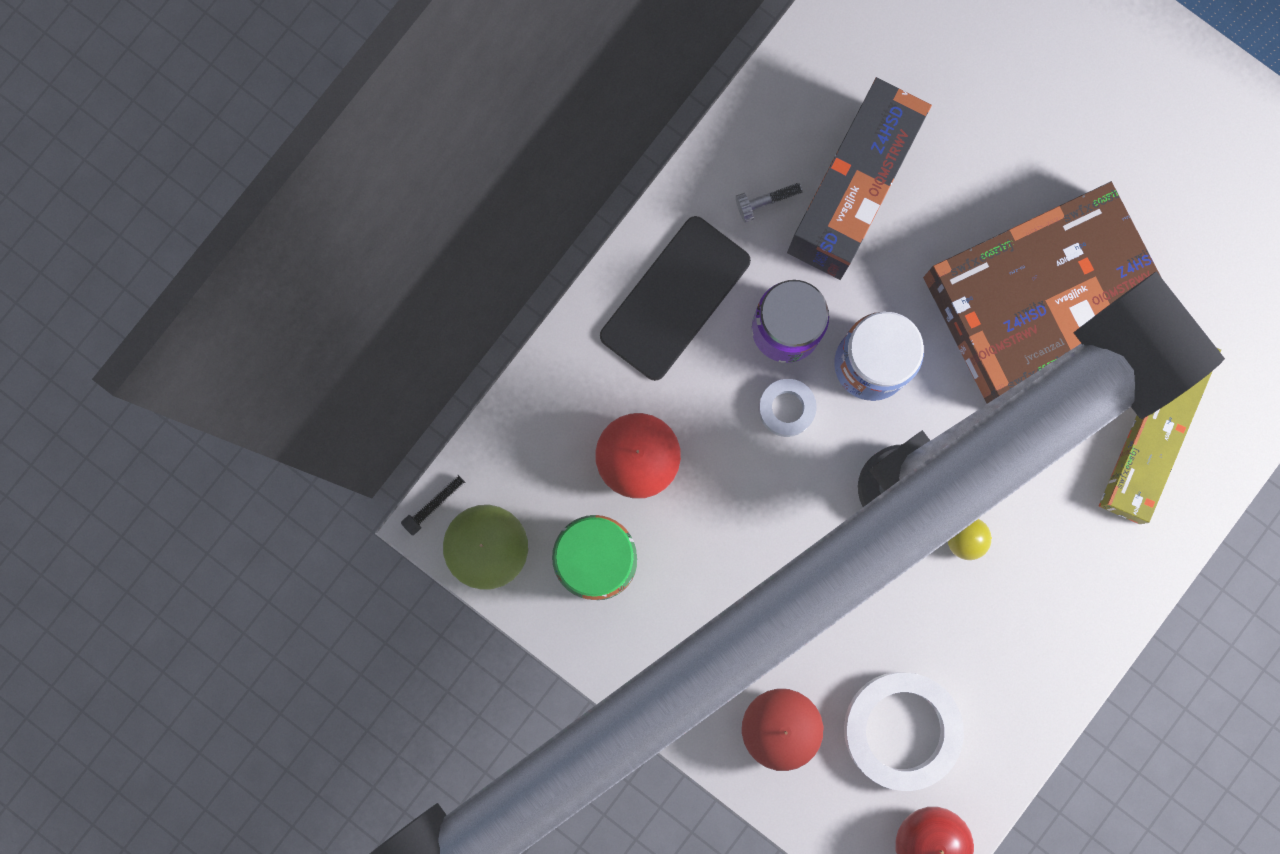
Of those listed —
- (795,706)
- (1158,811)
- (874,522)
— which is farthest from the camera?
(1158,811)

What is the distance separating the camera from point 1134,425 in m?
1.695

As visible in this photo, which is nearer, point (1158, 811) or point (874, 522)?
point (874, 522)

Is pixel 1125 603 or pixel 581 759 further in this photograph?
pixel 1125 603

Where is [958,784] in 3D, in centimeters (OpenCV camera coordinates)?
(31.1, 34.9, 166.9)

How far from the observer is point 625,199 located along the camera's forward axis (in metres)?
2.499

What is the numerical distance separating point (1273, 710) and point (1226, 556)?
0.739 ft

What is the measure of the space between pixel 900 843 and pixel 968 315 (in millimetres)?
508

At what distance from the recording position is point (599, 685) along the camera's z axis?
1.679 meters

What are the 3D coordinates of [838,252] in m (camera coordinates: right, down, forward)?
(0.190, -0.167, 1.635)

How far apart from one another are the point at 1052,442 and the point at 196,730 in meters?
1.684

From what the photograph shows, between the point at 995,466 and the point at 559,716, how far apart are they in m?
1.465

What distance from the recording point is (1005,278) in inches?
65.33

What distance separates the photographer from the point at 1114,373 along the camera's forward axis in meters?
1.039

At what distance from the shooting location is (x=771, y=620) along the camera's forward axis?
1064mm

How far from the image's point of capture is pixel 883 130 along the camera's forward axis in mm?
1647

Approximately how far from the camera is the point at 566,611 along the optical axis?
5.534ft
